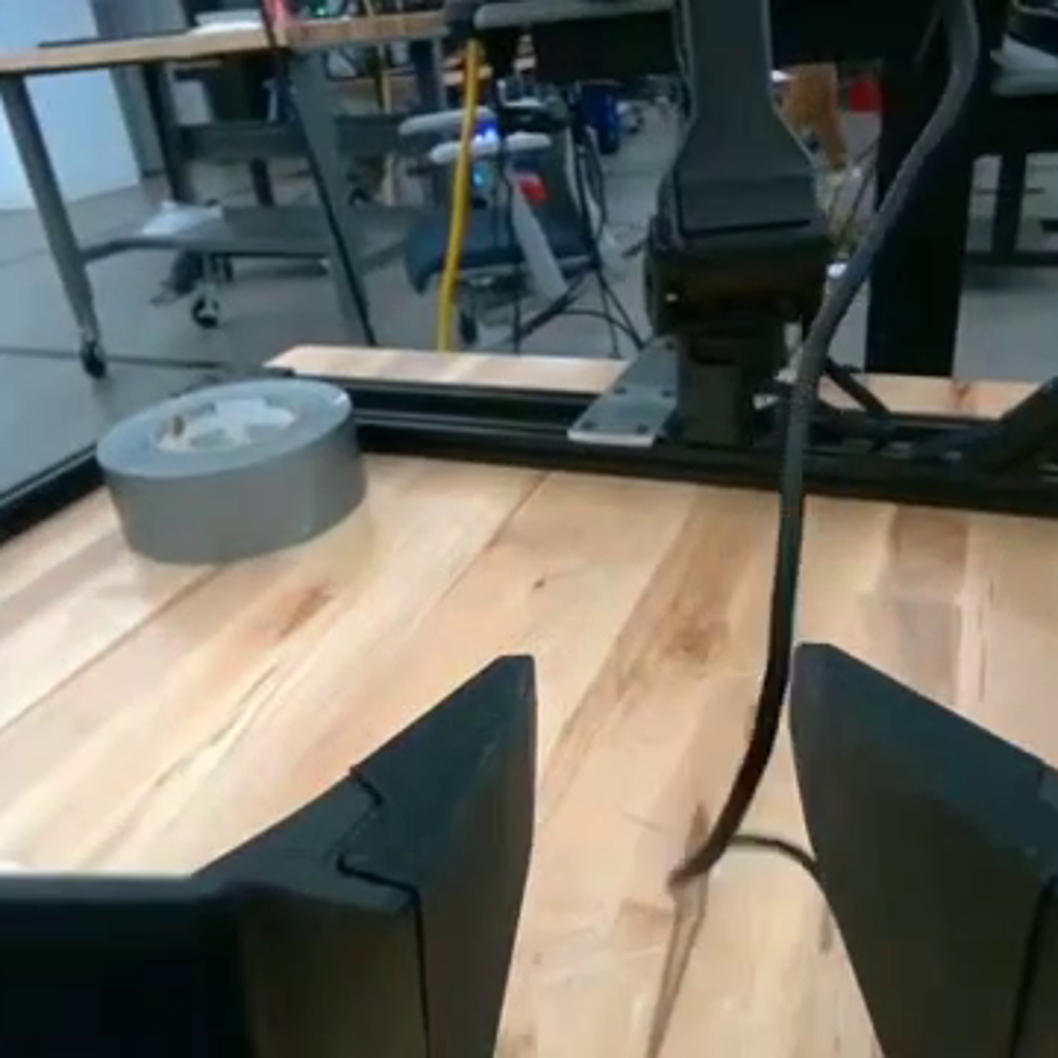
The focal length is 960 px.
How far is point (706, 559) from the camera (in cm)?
44.9
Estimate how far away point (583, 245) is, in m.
2.292
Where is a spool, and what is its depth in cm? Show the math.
Pixel: (230, 465)
Endpoints: (112, 498), (356, 444)
Span in pixels = sqrt((356 - 112)**2 + (498 - 444)**2) = 250 px
True span ~ 12.5 cm
Depth = focal length * true span / span in pixels = 960 * 12.5 / 250 = 48.0 cm
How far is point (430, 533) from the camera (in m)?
0.493
